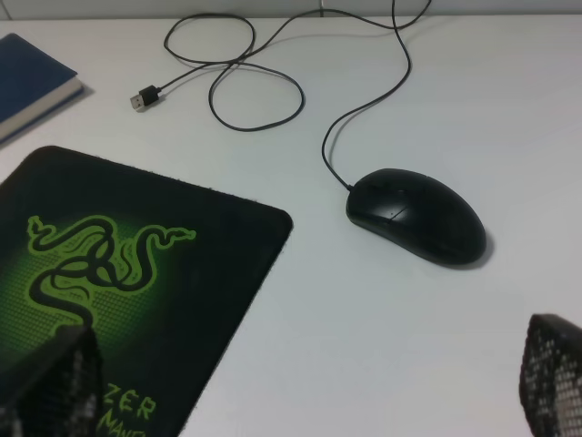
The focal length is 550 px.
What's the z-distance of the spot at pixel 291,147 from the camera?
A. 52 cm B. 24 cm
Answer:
A
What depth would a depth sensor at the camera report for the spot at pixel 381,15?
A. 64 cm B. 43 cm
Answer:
A
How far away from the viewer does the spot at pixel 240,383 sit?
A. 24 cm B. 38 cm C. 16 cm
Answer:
B
